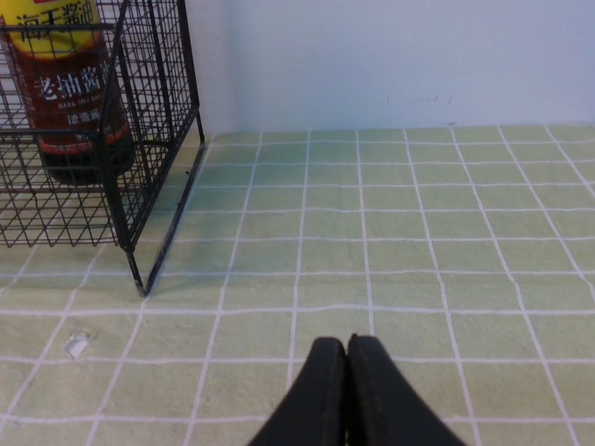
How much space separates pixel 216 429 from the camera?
0.944 feet

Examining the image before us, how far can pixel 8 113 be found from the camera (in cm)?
58.5

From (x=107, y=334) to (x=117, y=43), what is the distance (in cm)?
17.7

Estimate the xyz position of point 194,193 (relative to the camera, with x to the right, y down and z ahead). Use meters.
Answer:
(-0.089, -0.026, 0.495)

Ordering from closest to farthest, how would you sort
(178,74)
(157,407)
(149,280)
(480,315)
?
(157,407), (480,315), (149,280), (178,74)

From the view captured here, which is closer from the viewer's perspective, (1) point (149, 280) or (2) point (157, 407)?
(2) point (157, 407)

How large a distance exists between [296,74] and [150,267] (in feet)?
0.827

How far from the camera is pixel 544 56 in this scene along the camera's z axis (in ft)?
1.730

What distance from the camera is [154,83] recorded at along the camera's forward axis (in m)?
0.468

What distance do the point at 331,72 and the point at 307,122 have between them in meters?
0.059

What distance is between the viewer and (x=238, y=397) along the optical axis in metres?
0.303

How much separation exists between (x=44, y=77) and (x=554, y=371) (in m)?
0.369

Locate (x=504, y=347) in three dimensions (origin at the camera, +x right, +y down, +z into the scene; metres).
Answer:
(0.119, 0.072, 0.317)

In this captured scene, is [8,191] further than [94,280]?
Yes

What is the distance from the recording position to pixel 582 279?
363mm

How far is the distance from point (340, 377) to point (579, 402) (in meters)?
0.242

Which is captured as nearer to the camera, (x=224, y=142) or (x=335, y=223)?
(x=335, y=223)

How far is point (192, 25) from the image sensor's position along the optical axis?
52.9cm

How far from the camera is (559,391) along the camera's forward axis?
28.9 centimetres

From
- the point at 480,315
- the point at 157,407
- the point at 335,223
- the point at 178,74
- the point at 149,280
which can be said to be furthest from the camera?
the point at 178,74

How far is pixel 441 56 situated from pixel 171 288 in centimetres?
33.4

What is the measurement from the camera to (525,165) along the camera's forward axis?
0.496 meters

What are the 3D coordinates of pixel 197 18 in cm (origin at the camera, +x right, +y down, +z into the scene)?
(-9.1, -18.7, 52.5)
